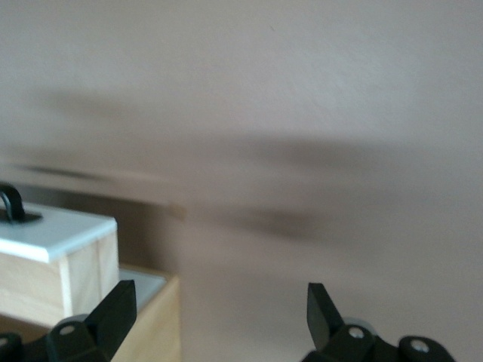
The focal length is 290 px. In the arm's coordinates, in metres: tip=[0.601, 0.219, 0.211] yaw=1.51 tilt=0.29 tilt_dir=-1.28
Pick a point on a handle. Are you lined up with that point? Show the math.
Handle: at (10, 196)
Spot straight below the gripper: (278, 195)
Offset right in the picture ≈ -0.250 m
Offset up in the picture ≈ 0.021 m
Picture right, in the arm's axes = (cos(yaw), sin(yaw)) = (cos(1.51), sin(1.51)) = (0.061, 0.998)
Picture up, in the arm's axes = (-sin(yaw), cos(yaw)) = (-0.998, 0.061)
Move = offset right × picture right + offset up × picture up = -0.250 × (0.061, 0.998) + 0.021 × (-0.998, 0.061) = (-0.036, -0.248) m
Goal = tip + move = (0.601, 0.219) + (-0.036, -0.248) = (0.565, -0.029) m
Distance to move = √((-0.036)² + (-0.248)²) = 0.251 m
Lined up (within 0.02 m)? 0.251 ≥ 0.02, so no
